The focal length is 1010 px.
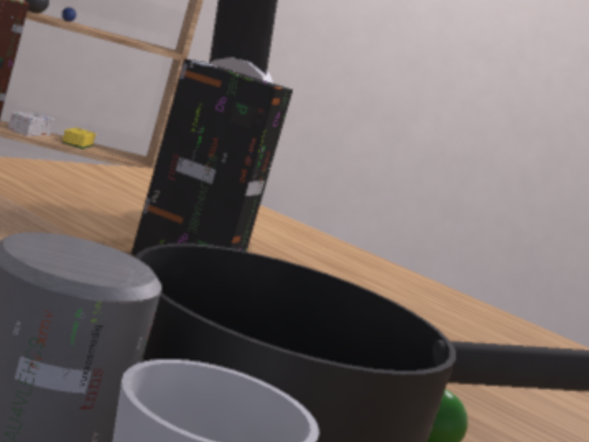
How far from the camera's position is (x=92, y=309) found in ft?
1.319

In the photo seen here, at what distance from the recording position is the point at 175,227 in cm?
87.1

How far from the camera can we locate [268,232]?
114.8cm

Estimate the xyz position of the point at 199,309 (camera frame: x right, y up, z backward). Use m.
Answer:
(-0.055, -0.051, -0.595)

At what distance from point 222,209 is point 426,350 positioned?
0.335 m

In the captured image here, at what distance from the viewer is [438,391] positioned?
0.493 meters

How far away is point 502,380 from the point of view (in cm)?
53.5

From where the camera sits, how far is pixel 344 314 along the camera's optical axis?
0.602m

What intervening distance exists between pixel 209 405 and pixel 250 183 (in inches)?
17.80

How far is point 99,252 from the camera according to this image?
1.481 ft

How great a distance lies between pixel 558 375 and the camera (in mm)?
536

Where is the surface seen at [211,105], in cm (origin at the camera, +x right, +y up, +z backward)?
(-7.0, 9.7, -85.0)
